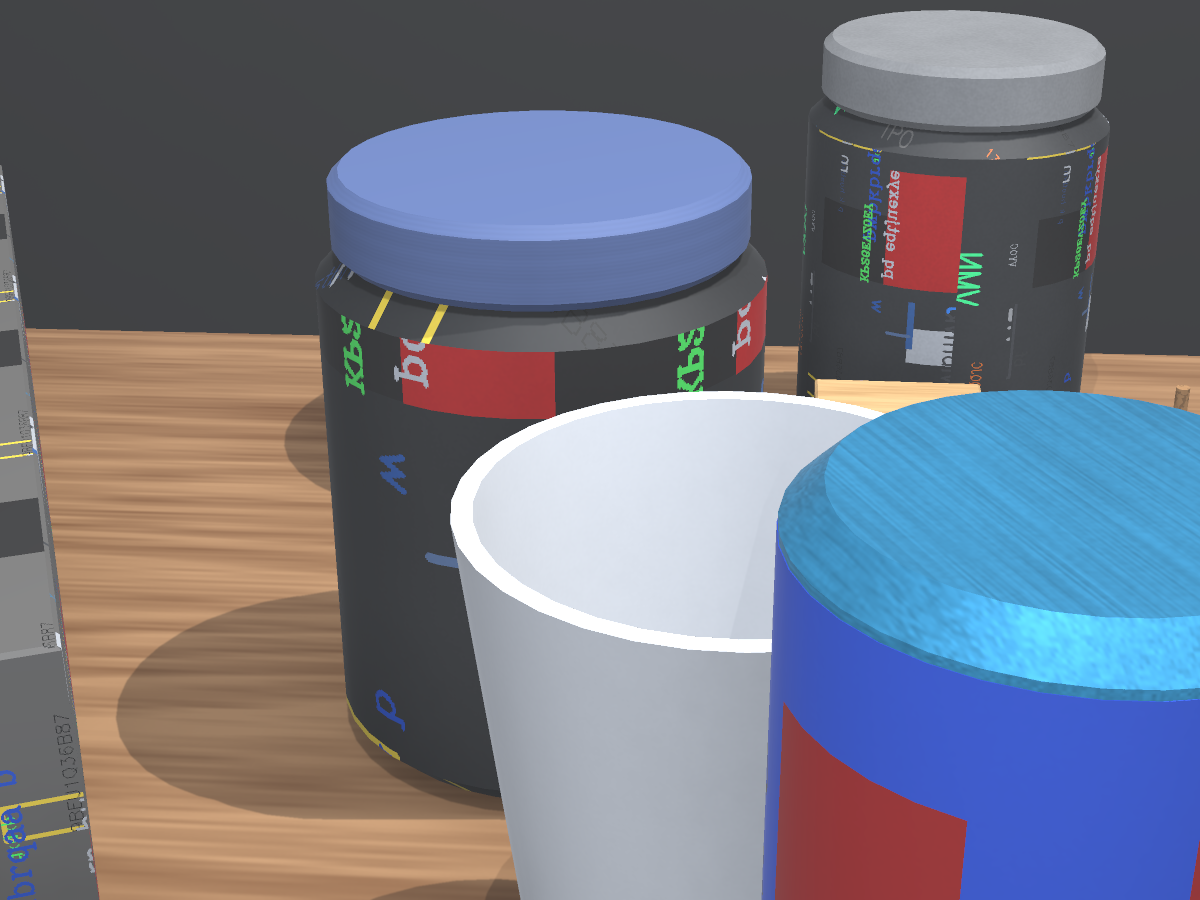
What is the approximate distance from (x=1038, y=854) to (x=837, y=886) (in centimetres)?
2.1

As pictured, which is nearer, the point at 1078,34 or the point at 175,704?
the point at 175,704

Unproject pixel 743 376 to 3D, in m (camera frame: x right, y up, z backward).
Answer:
(0.025, 0.013, -0.326)

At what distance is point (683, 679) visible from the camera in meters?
0.219

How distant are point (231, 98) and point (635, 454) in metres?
0.598

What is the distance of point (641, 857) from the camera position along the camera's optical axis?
23.7cm

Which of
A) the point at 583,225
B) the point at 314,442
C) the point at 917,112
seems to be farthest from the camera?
the point at 314,442

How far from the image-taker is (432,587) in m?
0.326

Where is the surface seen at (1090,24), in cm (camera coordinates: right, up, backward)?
(21.1, 18.3, -79.1)

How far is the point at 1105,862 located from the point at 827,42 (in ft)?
1.078

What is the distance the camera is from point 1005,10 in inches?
31.15

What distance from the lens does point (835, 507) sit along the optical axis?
6.32 inches

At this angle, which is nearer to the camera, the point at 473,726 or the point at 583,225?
the point at 583,225

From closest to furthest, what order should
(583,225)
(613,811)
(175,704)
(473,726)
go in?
1. (613,811)
2. (583,225)
3. (473,726)
4. (175,704)

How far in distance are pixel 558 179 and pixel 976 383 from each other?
16.2cm

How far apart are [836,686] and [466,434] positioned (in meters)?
0.162

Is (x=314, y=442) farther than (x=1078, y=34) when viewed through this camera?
Yes

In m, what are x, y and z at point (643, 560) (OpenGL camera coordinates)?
(0.007, -0.017, -0.289)

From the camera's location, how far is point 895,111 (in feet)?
1.400

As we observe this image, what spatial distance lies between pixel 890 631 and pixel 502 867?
0.636 ft

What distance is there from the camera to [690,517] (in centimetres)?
28.9

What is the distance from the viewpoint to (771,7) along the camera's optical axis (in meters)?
0.798

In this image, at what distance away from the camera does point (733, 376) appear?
0.323 m
